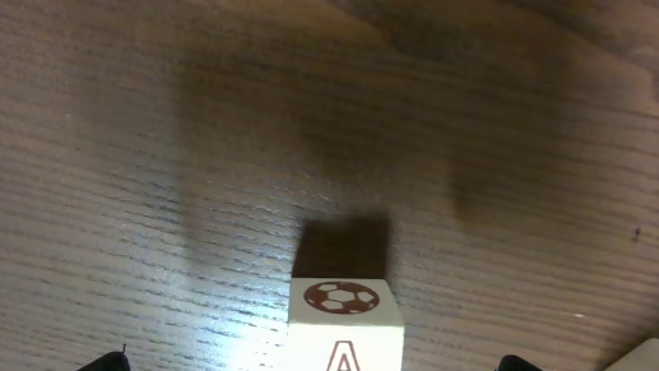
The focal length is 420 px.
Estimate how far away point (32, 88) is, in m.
0.115
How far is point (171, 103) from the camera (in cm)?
11.7
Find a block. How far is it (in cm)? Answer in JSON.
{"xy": [344, 325], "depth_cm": 10.3}
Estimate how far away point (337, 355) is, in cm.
10.5
